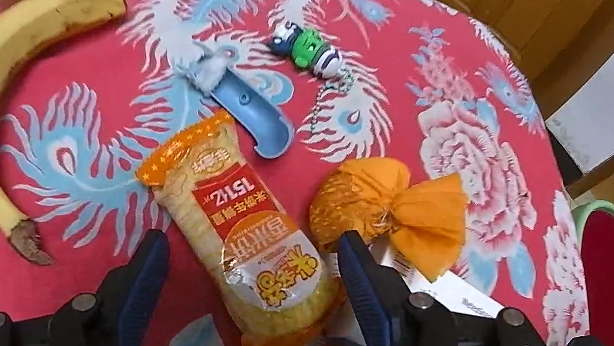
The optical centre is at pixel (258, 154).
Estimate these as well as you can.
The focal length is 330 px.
Output the position of the orange snack packet relative to the camera: x, y, z in cm, axes x right, y down, z forward.
(-0.7, 2.5, 11.6)
pos of the small keychain toy relative to cam, x right, y down, z forward, in cm
(2.9, -5.6, 18.2)
Estimate where the crumpled orange wrapper is relative to the camera in 3D, returning x, y, z in cm with axes x right, y down, z forward.
(5.4, 2.4, 12.8)
